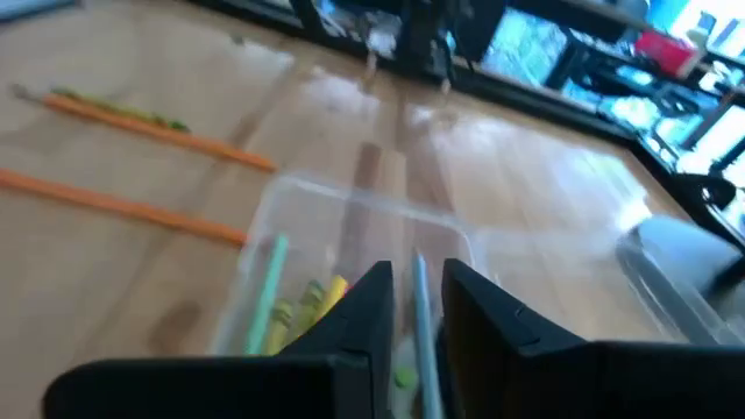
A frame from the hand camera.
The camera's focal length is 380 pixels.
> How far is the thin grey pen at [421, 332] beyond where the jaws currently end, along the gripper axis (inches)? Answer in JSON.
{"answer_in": 2.6}
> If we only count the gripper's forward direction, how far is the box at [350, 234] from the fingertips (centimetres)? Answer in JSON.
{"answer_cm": 13.6}
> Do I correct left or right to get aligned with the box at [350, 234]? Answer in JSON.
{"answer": "left"}
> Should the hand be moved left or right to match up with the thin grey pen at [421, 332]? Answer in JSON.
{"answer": "right"}
